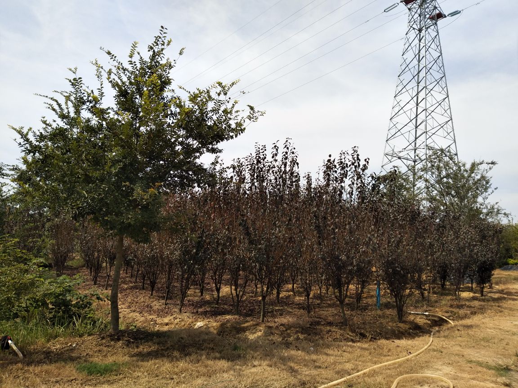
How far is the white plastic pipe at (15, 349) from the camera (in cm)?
525.8
